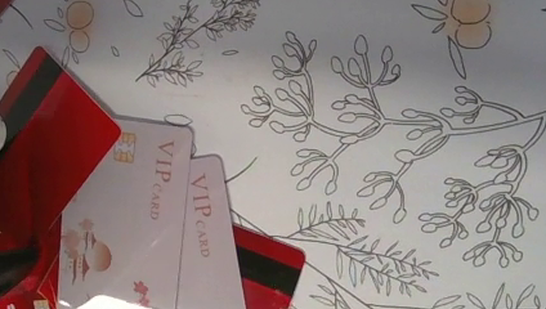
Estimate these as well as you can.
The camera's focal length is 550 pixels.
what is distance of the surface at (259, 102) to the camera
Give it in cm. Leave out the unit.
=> 19.6
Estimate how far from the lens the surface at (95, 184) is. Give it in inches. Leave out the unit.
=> 8.5
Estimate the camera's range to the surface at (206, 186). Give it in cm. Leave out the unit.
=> 20.4
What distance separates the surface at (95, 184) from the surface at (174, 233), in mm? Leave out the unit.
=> 39
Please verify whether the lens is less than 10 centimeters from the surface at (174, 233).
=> no
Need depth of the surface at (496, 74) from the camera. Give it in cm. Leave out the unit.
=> 17.6
